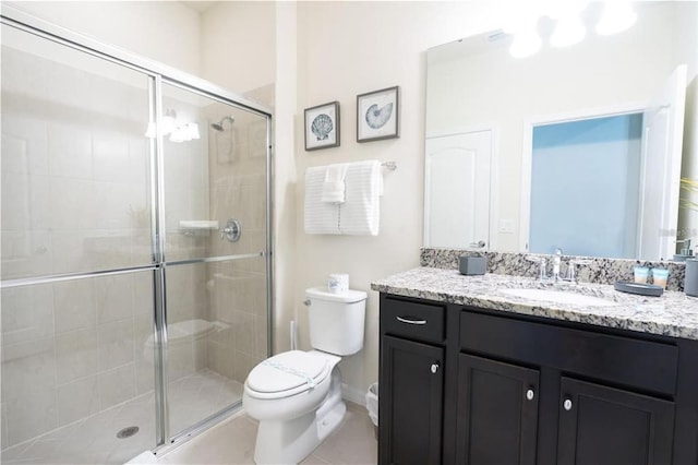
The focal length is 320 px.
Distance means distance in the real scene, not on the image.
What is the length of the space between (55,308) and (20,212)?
20.9 inches

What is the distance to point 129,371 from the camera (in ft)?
6.19

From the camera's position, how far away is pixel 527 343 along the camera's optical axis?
1.05 m

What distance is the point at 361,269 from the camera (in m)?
1.98

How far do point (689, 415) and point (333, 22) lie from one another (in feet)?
7.85

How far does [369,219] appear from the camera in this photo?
69.2 inches

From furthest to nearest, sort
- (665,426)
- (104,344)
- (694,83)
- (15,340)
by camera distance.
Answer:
(104,344) → (15,340) → (694,83) → (665,426)

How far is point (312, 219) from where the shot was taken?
197cm

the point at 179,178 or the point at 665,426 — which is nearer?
the point at 665,426

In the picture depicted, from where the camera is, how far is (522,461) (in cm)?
107

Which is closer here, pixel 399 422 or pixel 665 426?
pixel 665 426

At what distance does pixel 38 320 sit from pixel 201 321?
2.65 feet

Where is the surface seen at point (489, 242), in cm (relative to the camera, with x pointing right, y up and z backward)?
(69, -5, -159)

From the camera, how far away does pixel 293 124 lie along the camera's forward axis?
7.22 ft

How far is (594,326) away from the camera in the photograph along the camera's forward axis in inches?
37.8

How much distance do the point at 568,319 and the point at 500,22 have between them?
1386mm

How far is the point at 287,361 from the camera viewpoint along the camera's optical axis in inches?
64.1

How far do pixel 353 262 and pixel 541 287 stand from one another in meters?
1.01

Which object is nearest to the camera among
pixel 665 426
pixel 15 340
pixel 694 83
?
pixel 665 426

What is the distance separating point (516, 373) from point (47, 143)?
236 cm

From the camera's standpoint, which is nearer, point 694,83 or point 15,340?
point 694,83

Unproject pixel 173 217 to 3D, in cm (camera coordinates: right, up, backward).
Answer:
(-103, 9, -190)

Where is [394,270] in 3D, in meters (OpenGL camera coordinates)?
(0.26, -0.22, -1.87)
